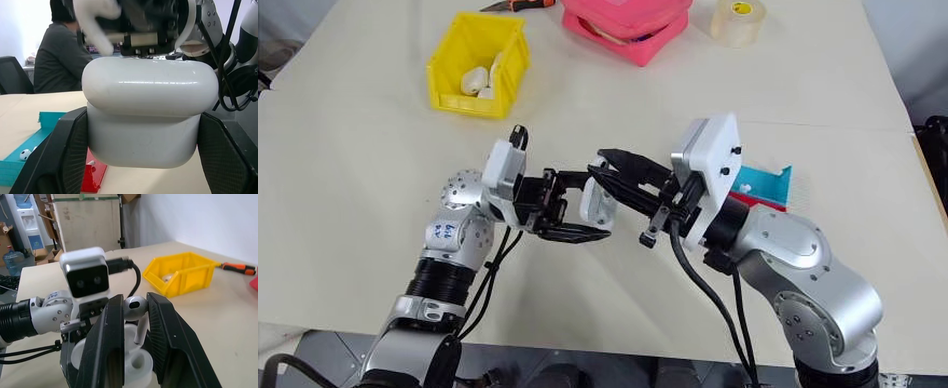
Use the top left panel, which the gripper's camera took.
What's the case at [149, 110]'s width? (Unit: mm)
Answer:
49 millimeters
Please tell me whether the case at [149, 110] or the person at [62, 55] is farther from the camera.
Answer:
the person
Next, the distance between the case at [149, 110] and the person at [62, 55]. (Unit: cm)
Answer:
93.0 centimeters
